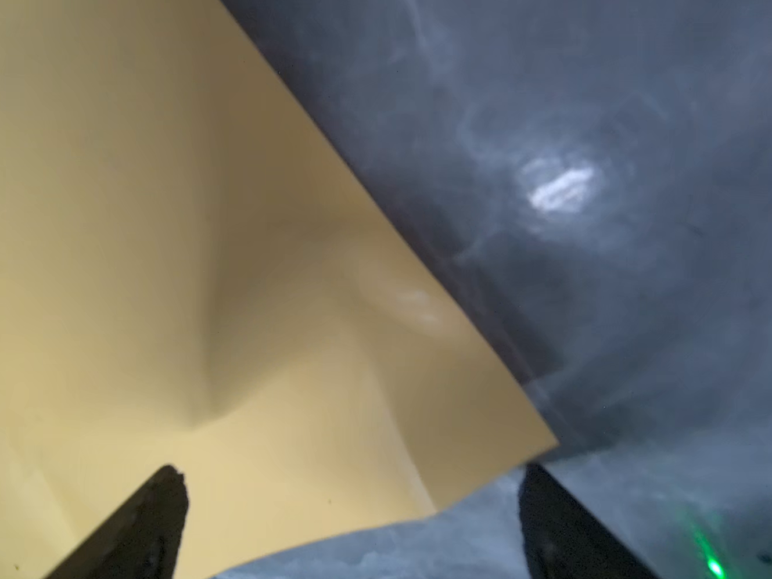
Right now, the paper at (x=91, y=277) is 7.7 centimetres from the gripper tips.
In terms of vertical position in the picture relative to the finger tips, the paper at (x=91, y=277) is further up.
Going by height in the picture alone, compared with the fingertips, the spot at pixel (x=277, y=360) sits higher.
